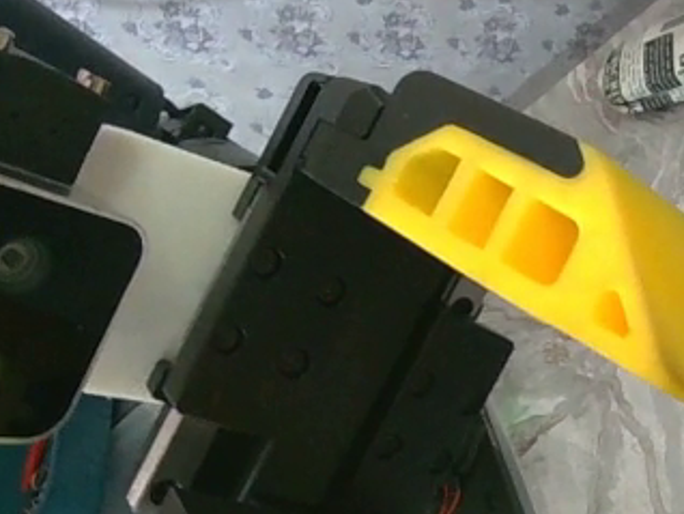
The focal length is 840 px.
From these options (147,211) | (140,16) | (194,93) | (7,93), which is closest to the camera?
(7,93)

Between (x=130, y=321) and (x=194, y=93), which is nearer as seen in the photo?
(x=130, y=321)

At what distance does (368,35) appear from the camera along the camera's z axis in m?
0.714

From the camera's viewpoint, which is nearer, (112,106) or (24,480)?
(112,106)

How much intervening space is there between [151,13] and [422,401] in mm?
566

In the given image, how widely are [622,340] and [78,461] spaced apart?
81.9 cm

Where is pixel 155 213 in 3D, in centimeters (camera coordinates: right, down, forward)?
(-3.4, -0.8, 16.2)

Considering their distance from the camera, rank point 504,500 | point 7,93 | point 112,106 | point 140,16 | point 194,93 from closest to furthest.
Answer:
point 7,93, point 112,106, point 504,500, point 140,16, point 194,93

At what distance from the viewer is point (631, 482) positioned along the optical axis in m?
0.467

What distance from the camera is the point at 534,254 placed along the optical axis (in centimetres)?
12.6

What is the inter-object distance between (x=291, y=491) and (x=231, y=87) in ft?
1.921

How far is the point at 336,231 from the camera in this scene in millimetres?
167

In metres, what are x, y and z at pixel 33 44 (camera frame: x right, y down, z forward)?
(-0.071, -0.049, 0.210)

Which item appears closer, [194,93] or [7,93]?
[7,93]

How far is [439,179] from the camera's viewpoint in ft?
0.465

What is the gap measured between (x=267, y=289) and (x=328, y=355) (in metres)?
0.021

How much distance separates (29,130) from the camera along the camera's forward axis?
13.4 cm

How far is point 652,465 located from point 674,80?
270 mm

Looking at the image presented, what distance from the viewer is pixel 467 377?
18.7cm

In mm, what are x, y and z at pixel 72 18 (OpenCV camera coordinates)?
(-199, -178, 676)

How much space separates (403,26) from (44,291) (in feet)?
2.009

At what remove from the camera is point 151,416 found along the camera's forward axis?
2.876 ft

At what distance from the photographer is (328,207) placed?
165 millimetres
